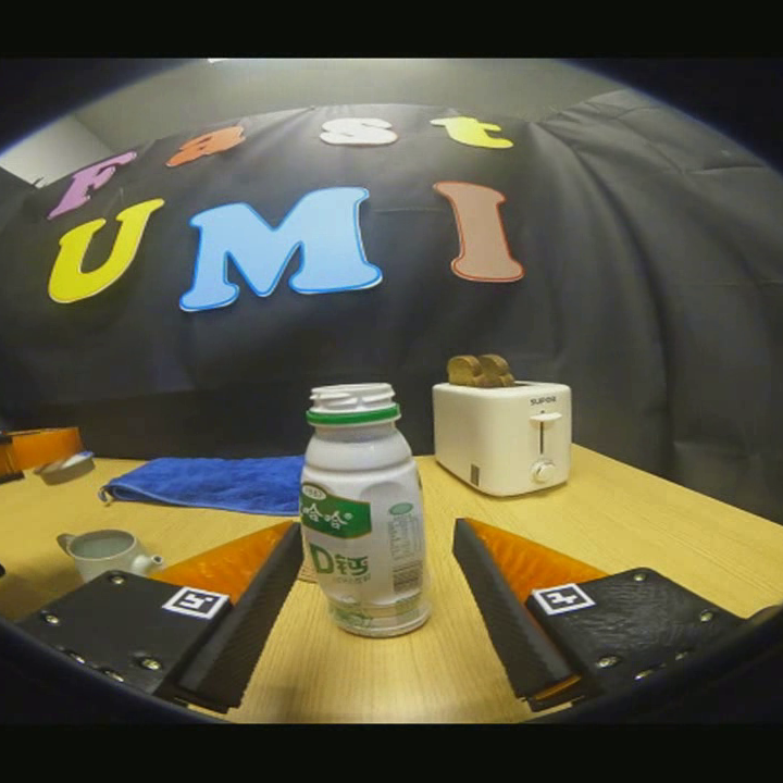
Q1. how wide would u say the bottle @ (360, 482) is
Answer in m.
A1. 0.058 m

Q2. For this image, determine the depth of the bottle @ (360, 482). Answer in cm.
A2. 14.1 cm

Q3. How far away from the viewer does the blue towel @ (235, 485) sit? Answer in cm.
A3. 40.4 cm

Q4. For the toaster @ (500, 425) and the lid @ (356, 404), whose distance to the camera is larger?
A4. the toaster

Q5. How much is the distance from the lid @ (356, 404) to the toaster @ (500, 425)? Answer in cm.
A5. 23.7 cm

